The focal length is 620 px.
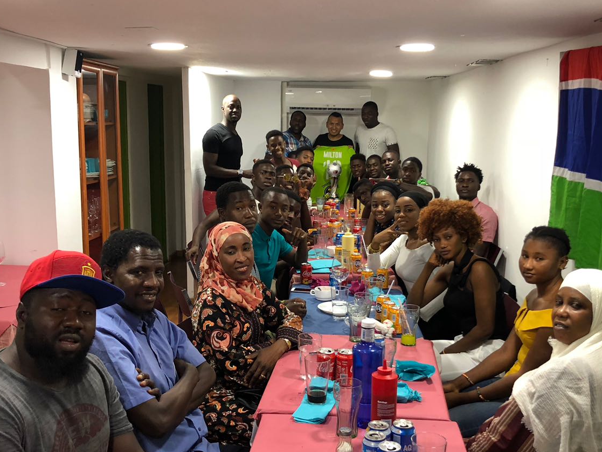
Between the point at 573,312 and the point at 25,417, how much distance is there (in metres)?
1.67

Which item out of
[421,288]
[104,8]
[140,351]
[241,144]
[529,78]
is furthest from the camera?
[241,144]

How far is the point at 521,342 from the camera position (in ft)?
9.06

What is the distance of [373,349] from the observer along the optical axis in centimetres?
204

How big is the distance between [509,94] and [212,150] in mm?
3000

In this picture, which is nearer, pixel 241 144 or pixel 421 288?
pixel 421 288

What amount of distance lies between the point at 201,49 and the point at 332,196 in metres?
3.05

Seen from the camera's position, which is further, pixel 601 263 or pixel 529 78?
pixel 529 78

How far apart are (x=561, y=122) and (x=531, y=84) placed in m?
1.02

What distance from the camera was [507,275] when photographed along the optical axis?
5169 mm

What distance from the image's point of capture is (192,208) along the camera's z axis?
22.1 ft

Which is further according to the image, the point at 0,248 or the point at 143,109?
the point at 143,109

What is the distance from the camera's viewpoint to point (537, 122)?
14.5ft

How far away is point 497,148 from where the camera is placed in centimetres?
546

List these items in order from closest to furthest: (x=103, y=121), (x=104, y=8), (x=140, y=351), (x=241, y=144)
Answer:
(x=140, y=351)
(x=104, y=8)
(x=103, y=121)
(x=241, y=144)

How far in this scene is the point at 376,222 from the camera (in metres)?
5.19

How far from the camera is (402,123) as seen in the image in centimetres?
901

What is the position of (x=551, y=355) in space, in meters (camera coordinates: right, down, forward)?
(1.00, 0.52, 2.45)

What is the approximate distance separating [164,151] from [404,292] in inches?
205

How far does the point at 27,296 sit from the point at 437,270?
264 cm

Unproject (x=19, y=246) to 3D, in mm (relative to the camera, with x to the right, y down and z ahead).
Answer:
(-2115, 154, 4720)

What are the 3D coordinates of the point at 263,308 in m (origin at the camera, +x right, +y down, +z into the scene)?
(-0.17, 0.39, 2.94)

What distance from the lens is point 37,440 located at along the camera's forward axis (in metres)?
1.53
